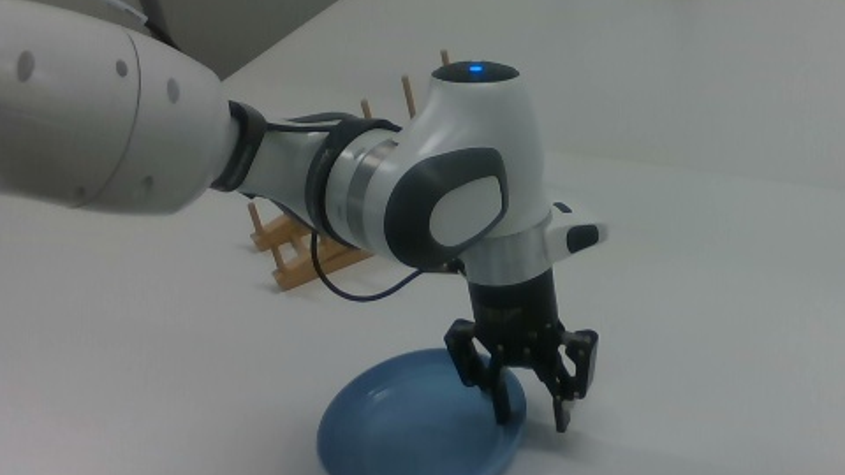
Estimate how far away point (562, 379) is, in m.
0.968
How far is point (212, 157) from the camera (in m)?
0.629
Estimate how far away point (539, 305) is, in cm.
90.2
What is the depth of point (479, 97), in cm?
80.0
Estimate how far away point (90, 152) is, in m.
0.574
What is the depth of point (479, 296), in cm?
89.7
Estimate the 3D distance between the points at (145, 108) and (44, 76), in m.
0.054
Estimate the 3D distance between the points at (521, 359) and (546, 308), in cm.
6.5
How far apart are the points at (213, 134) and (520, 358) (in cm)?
40.8
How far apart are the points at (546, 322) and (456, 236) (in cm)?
16.5
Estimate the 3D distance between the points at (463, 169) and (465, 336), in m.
0.235
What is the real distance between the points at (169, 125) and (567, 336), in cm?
43.8
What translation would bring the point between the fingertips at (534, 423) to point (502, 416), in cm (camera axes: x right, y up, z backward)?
-3.0, 0.6, -0.1
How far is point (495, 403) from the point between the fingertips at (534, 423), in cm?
4.3
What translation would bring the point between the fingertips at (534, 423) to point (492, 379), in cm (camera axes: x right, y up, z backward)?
-3.8, 4.5, 2.6
